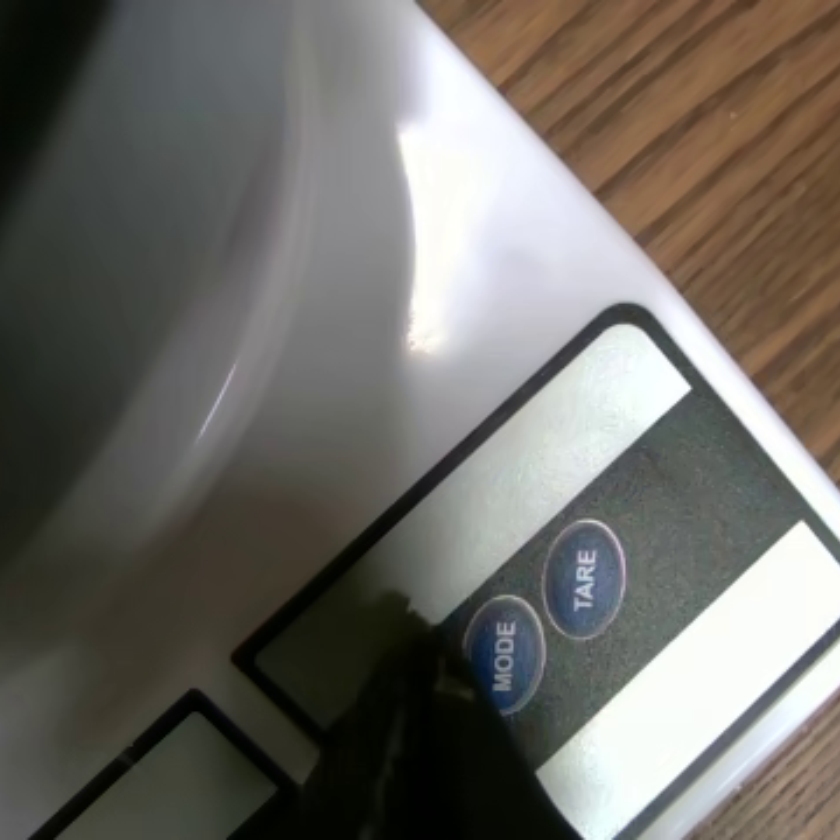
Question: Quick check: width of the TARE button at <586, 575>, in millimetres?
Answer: 11 millimetres

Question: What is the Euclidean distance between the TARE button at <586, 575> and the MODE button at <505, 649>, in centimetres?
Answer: 1.4 centimetres

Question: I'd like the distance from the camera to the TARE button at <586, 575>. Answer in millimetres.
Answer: 100 millimetres

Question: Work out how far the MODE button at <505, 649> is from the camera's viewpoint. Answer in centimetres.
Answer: 9.9 centimetres

